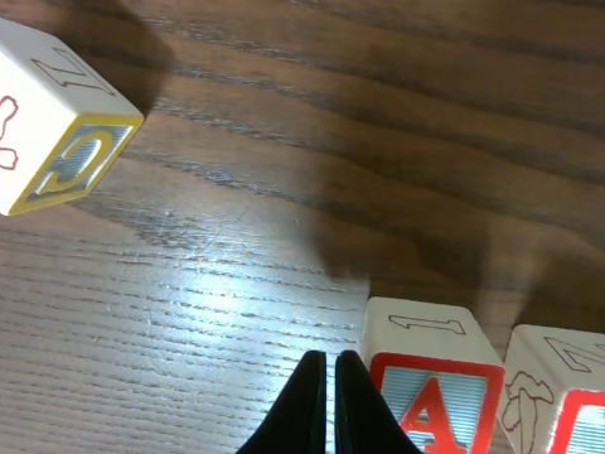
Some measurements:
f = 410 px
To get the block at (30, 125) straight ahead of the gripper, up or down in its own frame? Up
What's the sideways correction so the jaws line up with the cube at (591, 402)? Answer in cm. 5.8 centimetres to the right
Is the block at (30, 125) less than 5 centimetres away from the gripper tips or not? No
